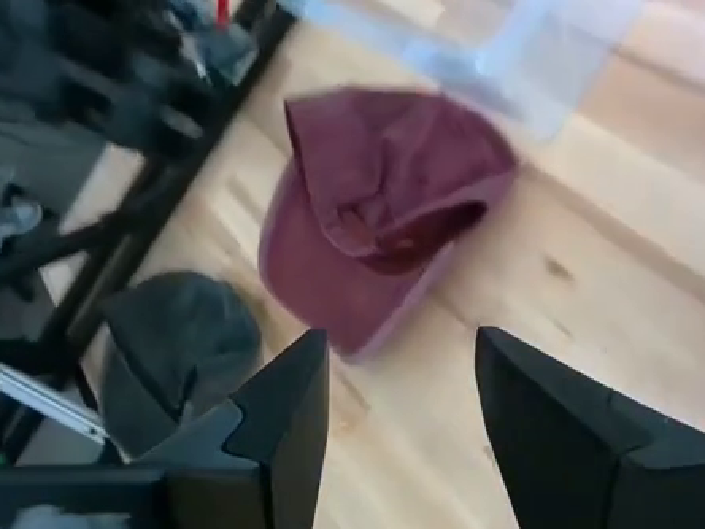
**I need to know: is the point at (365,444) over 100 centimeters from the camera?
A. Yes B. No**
B. No

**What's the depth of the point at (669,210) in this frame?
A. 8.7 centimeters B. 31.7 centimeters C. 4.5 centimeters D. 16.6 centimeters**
B. 31.7 centimeters

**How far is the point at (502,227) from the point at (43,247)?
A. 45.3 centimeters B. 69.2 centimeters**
A. 45.3 centimeters

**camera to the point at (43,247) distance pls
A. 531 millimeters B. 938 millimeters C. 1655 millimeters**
A. 531 millimeters

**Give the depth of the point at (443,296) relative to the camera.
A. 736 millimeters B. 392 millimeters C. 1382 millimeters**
B. 392 millimeters

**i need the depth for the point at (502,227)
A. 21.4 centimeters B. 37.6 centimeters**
B. 37.6 centimeters

